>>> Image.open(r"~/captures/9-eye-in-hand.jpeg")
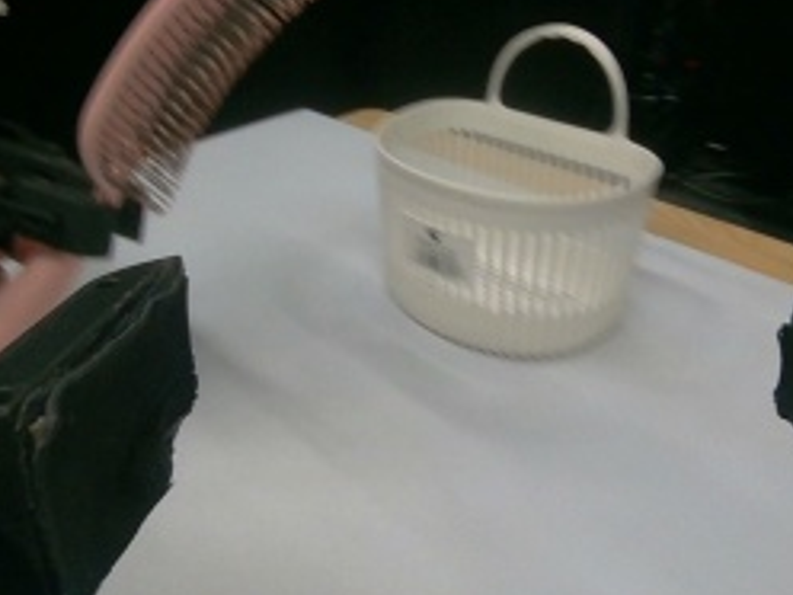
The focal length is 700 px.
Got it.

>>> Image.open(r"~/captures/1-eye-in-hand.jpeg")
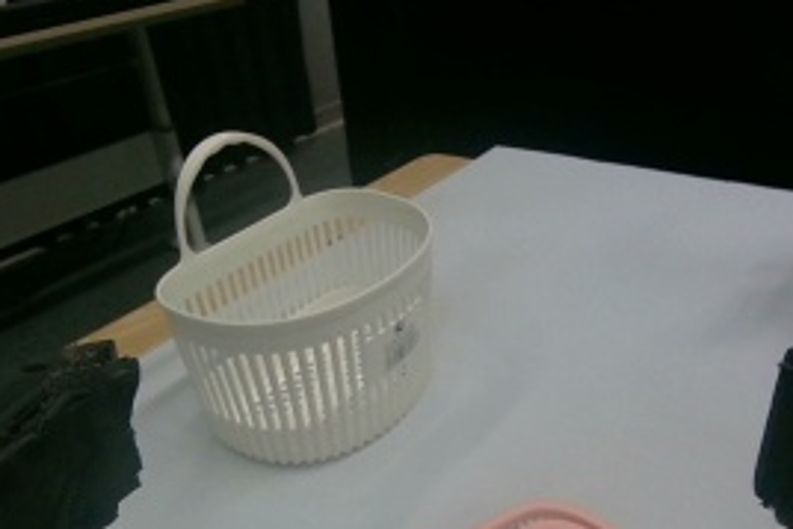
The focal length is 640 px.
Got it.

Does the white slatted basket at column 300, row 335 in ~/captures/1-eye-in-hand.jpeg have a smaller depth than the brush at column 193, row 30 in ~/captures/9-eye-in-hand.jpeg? No
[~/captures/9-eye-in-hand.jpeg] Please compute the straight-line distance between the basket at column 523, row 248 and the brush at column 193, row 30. 18 cm
